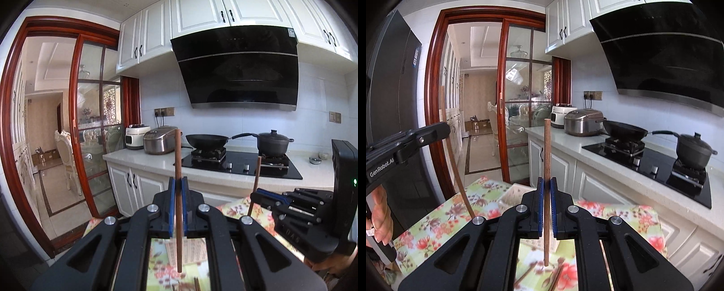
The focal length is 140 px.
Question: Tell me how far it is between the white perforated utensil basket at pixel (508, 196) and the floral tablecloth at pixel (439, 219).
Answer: 12.6 inches

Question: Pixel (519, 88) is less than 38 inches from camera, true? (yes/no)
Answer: No

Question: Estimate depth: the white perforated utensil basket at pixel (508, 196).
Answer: 12.6 inches

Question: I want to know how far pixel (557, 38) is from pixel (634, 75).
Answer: 32.3 inches

